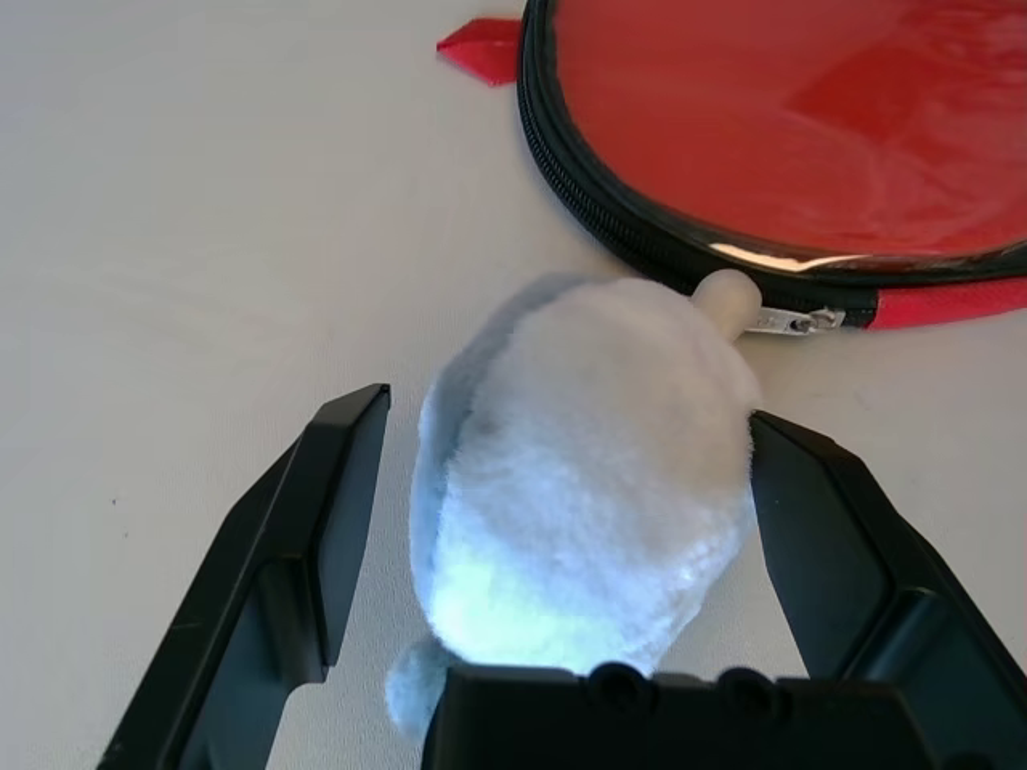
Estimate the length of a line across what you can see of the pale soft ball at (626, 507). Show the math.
Real size ~ 6.6 cm
Edges: (411, 496), (752, 514)
Size in pixels = sqrt((752 - 411)**2 + (514 - 496)**2) = 341 px
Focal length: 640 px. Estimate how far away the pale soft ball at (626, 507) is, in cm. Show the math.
Distance = focal length * real size / size in pixels = 640 * 6.6 / 341 = 12.4 cm
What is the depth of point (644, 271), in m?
0.18
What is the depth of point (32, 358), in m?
0.21
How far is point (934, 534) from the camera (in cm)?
15.7
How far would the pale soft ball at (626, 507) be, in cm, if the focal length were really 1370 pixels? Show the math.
Distance = focal length * real size / size in pixels = 1370 * 6.6 / 341 = 26.5 cm
